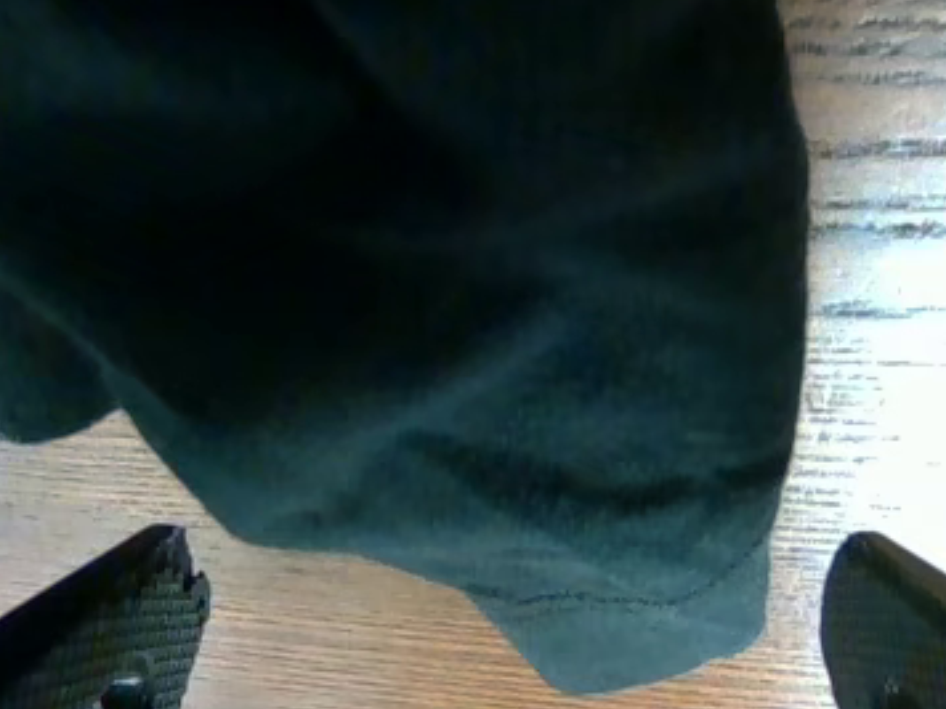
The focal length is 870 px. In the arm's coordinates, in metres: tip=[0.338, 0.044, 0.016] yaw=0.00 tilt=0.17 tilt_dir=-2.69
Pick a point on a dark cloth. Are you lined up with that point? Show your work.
Dark cloth: pixel (445, 256)
Spot straight below the gripper: (514, 547)
Error right in the image ≈ -0.007 m
Error up in the image ≈ 0.037 m
Image right, in the arm's axes = (cos(yaw), sin(yaw)) = (cos(0.00), sin(0.00)) = (1.000, 0.000)
Image up, in the arm's axes = (-sin(yaw), cos(yaw)) = (0.000, 1.000)
Move = error right × image right + error up × image up = -0.007 × (1.000, 0.000) + 0.037 × (0.000, 1.000) = (-0.007, 0.037) m
New position = tip + move = (0.338, 0.044) + (-0.007, 0.037) = (0.331, 0.081) m
Distance to move = √((-0.007)² + 0.037²) = 0.038 m
Lined up (within 0.02 m)? 0.038 ≥ 0.02, so no
